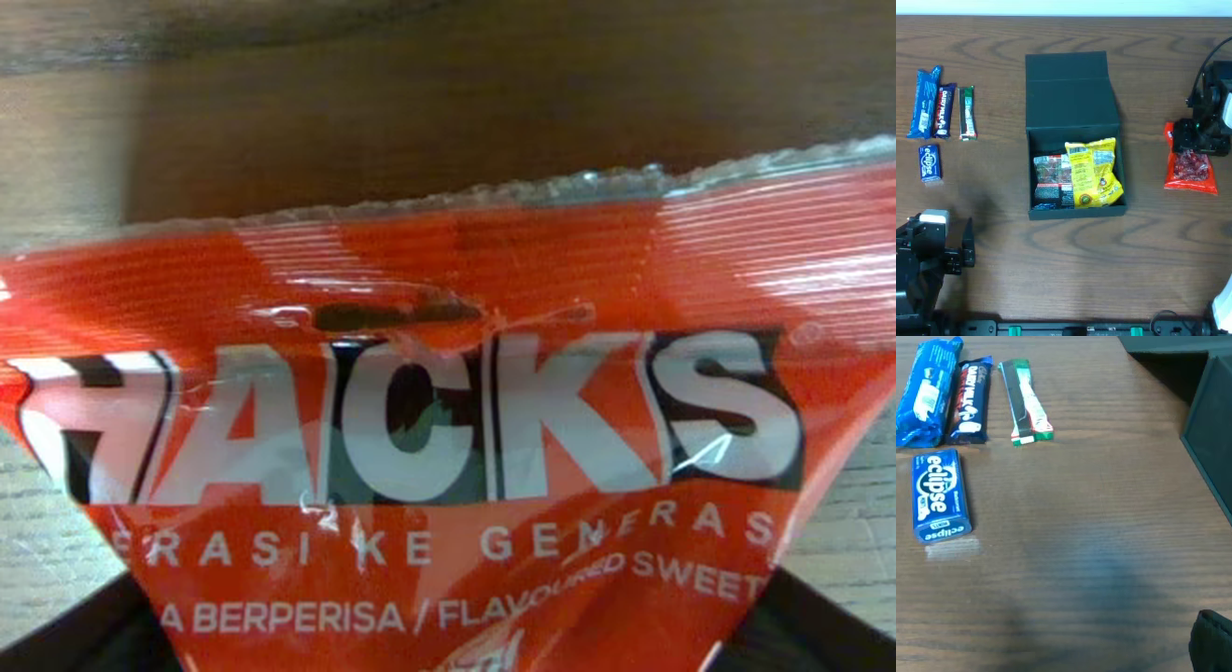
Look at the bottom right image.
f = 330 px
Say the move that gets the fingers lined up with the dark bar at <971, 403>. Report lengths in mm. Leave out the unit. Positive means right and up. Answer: (-65, 26)
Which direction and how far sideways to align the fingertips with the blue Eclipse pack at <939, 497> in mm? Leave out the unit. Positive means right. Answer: -72
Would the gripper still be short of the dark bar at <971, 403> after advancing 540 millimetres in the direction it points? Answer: Nope.
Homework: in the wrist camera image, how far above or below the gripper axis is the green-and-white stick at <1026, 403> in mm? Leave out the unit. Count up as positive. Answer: 27
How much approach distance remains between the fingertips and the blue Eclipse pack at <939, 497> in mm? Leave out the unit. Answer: 152
